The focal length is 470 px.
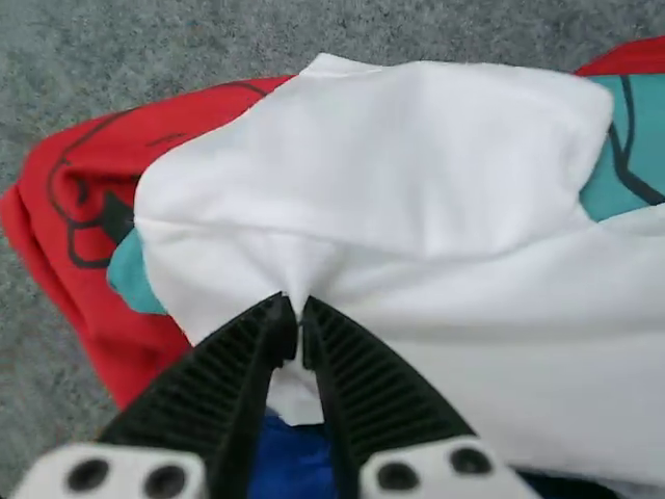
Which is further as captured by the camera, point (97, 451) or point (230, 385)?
point (230, 385)

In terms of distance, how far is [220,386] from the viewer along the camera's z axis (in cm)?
10.0

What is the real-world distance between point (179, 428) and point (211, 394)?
0.01m

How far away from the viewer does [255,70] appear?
24.6 cm

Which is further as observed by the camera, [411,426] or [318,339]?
[318,339]

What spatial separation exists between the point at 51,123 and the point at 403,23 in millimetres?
191

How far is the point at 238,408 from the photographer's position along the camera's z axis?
0.09m

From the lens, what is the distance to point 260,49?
24.7cm

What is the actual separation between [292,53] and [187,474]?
218mm

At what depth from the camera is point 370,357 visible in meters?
0.11

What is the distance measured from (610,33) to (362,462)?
0.807ft

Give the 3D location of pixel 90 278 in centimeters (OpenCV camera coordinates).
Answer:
(-9.6, 1.4, 19.3)

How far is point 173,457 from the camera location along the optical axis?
77 millimetres

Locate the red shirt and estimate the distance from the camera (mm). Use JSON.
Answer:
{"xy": [73, 251], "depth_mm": 193}

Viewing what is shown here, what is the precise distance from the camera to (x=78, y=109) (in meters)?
0.25

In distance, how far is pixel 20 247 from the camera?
20.5 cm

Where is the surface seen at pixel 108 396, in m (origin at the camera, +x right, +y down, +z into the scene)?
(-0.108, 0.075, 0.234)

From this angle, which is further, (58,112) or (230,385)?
(58,112)

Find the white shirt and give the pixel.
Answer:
[416, 167]
